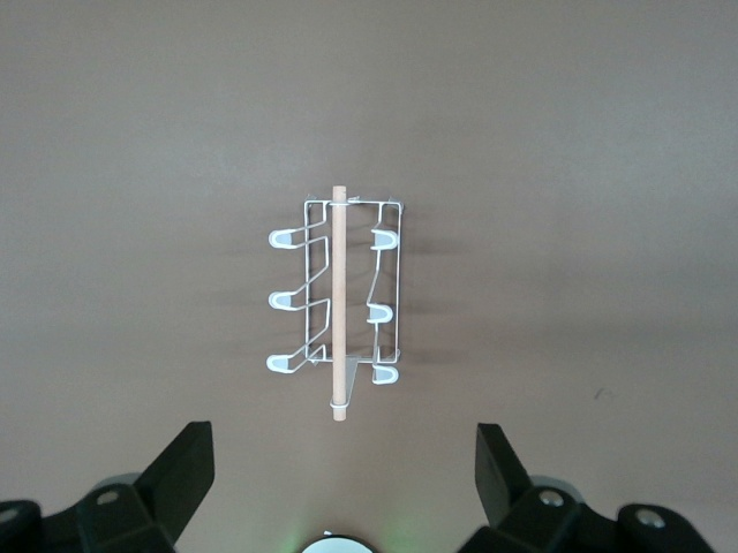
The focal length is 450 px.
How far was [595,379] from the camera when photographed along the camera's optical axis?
647 millimetres

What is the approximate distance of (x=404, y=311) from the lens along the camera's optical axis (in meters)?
0.64

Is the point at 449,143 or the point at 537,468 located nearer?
the point at 449,143

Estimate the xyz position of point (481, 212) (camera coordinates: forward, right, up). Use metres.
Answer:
(0.615, 0.150, 0.095)

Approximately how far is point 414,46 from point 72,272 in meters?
0.58

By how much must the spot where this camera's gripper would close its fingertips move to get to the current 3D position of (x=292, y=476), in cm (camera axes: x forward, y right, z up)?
(53.0, -11.5, -24.2)

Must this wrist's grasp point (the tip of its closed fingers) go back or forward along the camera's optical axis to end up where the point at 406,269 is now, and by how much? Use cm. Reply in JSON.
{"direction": "forward", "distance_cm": 46.8}

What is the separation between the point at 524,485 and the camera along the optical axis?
0.12 m

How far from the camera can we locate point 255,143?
0.61 meters

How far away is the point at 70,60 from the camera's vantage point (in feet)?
1.98

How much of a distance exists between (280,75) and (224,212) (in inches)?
7.94

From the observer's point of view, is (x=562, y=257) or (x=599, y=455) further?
(x=599, y=455)

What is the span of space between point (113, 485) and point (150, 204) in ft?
1.98

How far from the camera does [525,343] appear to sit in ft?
2.11

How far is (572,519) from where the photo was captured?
0.323 ft

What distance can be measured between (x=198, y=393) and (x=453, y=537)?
0.46 m

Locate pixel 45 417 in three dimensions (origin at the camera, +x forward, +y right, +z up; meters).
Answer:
(0.695, -0.513, -0.214)

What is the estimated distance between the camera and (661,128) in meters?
0.59

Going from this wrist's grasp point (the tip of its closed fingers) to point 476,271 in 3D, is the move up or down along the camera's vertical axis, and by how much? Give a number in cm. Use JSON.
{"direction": "up", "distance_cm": 7.7}

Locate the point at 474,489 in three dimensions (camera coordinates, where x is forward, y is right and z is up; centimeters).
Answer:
(68.4, 15.7, -32.0)

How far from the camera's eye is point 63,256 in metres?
0.65

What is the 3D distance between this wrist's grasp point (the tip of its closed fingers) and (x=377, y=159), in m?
0.50

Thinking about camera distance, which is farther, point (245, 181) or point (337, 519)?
point (337, 519)

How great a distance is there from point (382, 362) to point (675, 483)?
481 millimetres

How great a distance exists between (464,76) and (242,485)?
2.250 feet
